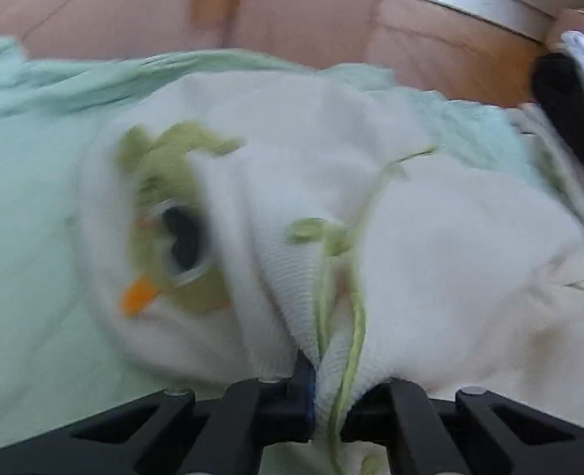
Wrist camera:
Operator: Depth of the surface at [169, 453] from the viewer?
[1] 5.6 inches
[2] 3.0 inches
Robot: 2
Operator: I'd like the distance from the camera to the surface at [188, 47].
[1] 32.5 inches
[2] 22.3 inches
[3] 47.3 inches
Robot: 2
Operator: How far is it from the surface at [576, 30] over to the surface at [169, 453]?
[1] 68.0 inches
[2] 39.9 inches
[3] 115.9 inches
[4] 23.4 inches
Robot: 1
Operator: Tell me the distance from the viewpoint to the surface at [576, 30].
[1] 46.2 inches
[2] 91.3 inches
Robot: 1
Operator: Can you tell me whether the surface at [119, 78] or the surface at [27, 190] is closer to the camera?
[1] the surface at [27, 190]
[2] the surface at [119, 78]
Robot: 1
